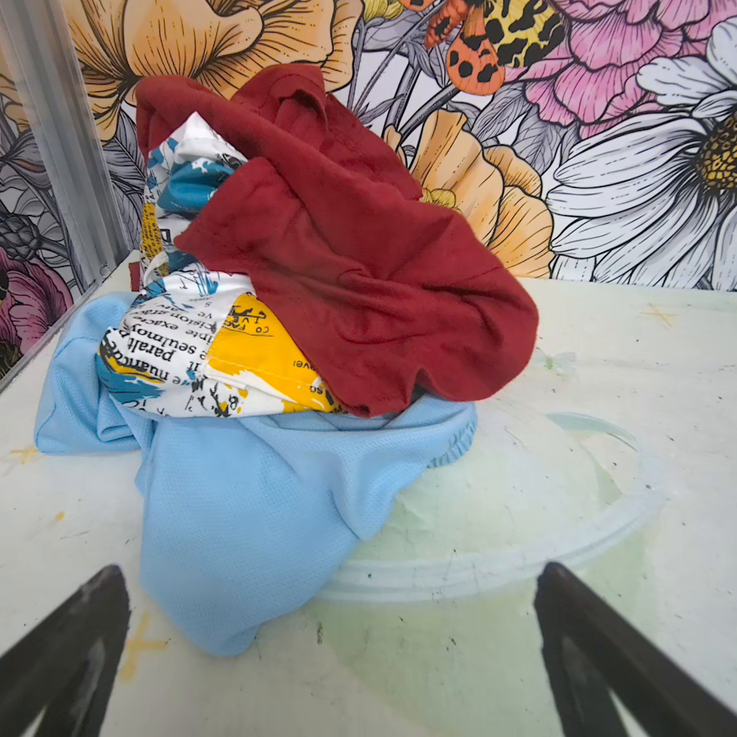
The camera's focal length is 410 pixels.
Q: Turned upside down by a half turn, would the image show the white cloth at [180, 357] in its left half?
A: No.
Q: Sliding the light blue cloth at [245, 510] straight sideways out of the frame, which way is the shorter trip, right or left?
A: Left.
